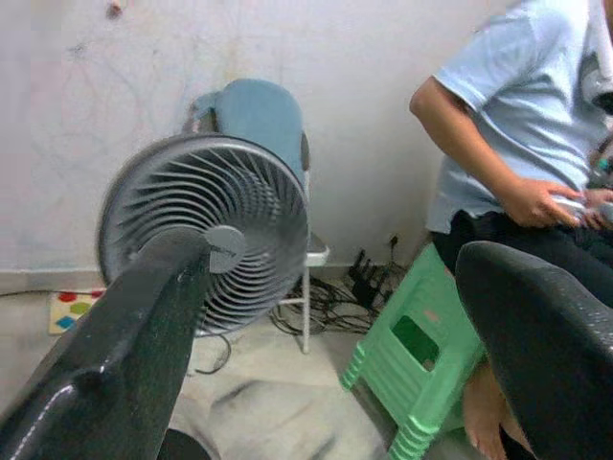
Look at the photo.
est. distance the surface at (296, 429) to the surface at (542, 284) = 107.0 centimeters
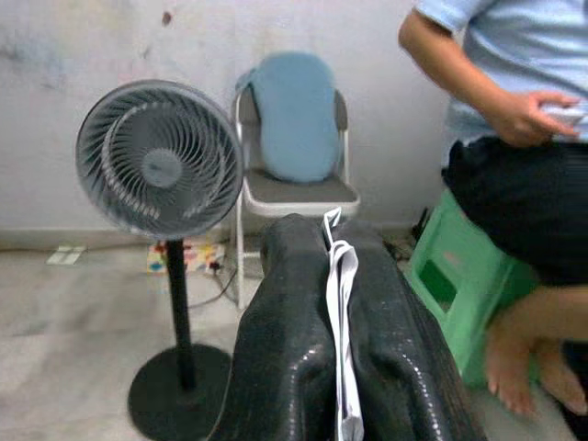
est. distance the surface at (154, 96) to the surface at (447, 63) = 55.8 centimeters
